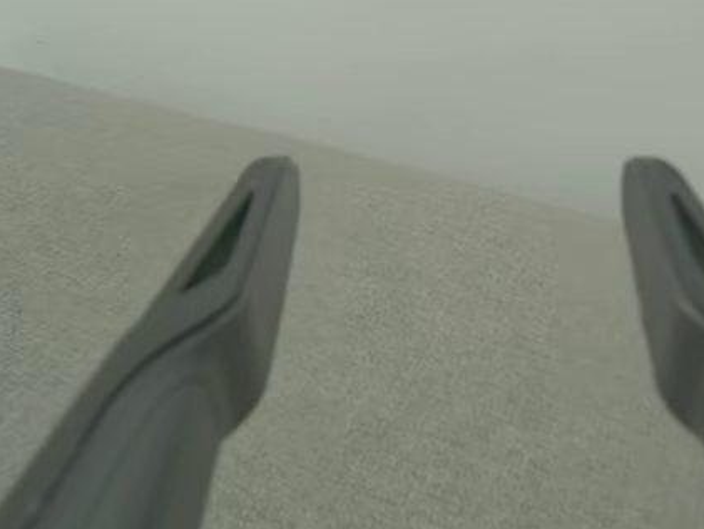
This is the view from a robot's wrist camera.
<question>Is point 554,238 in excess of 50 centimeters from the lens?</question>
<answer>No</answer>
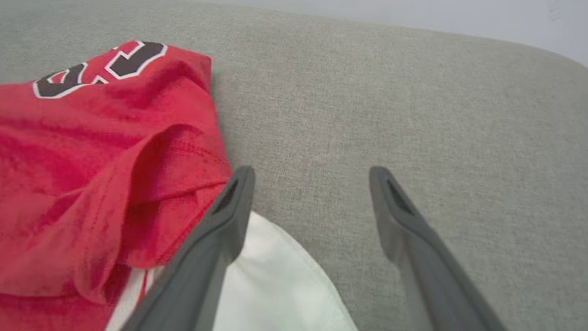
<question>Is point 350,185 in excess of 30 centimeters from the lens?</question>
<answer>No</answer>
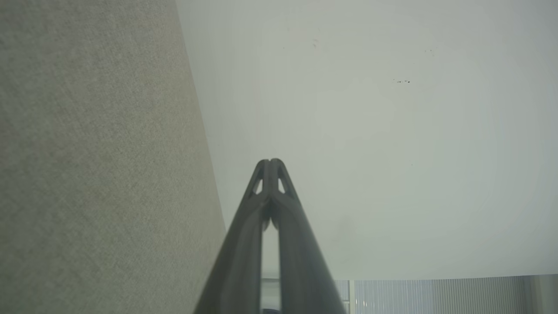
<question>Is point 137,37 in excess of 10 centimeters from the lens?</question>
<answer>Yes</answer>
